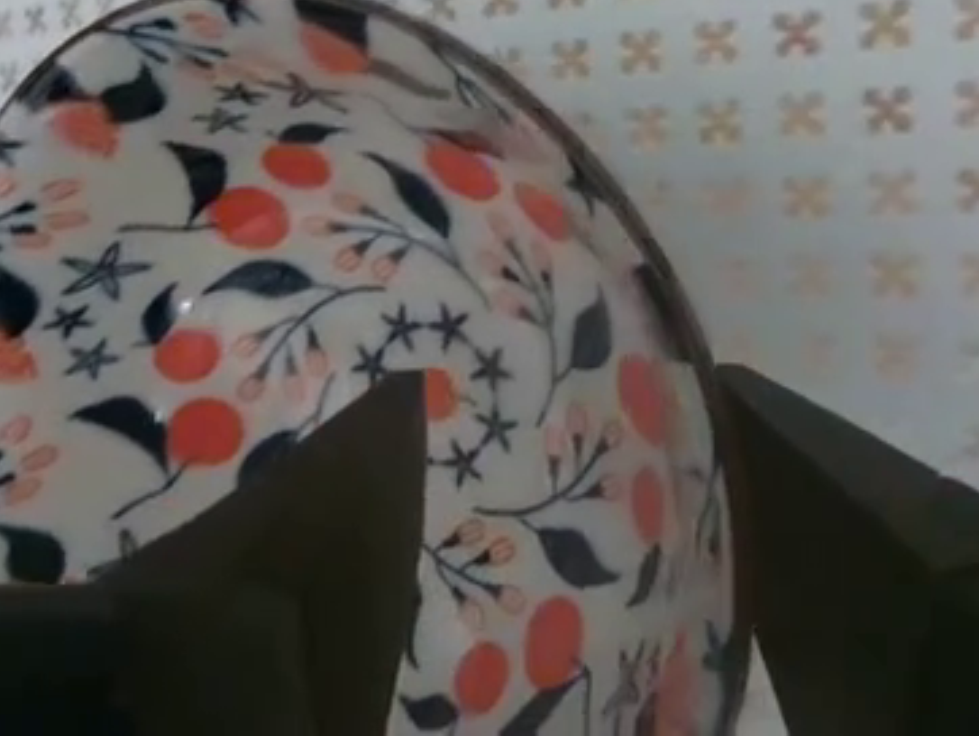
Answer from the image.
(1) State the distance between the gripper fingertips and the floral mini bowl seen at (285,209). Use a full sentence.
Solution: The distance separating the floral mini bowl seen at (285,209) from the fingertips is 61 mm.
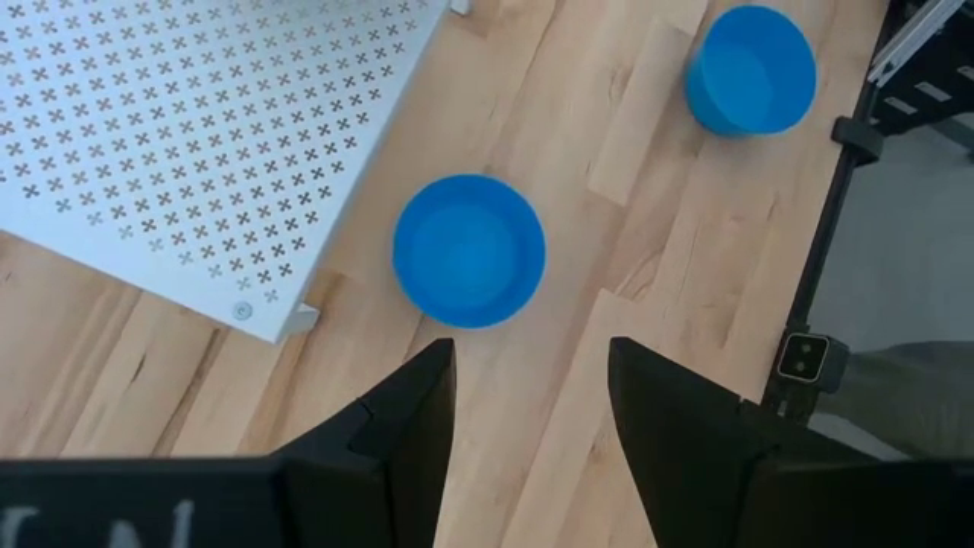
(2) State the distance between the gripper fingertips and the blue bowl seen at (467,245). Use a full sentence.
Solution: The distance separating the blue bowl seen at (467,245) from the fingertips is 321 mm.
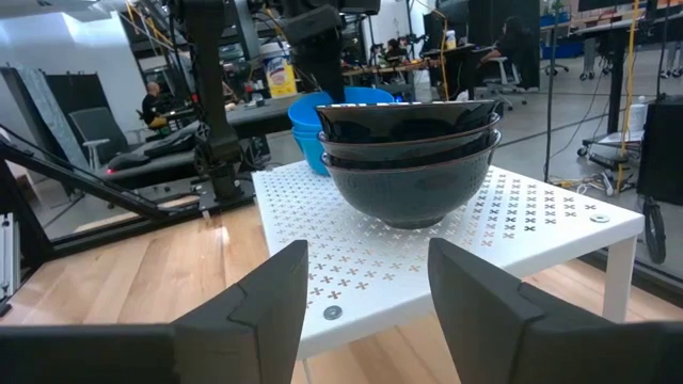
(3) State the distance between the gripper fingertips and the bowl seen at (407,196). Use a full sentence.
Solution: The distance separating the bowl seen at (407,196) from the fingertips is 96 mm.
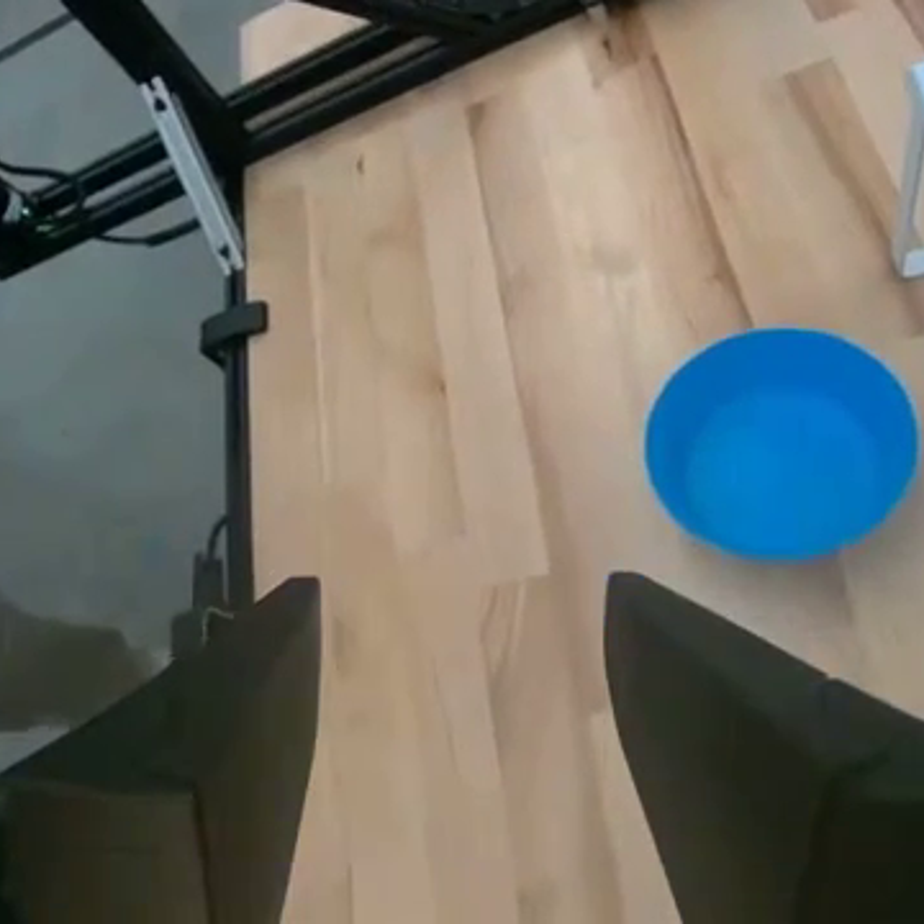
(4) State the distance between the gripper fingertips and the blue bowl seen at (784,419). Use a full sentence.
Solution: The distance separating the blue bowl seen at (784,419) from the fingertips is 387 mm.
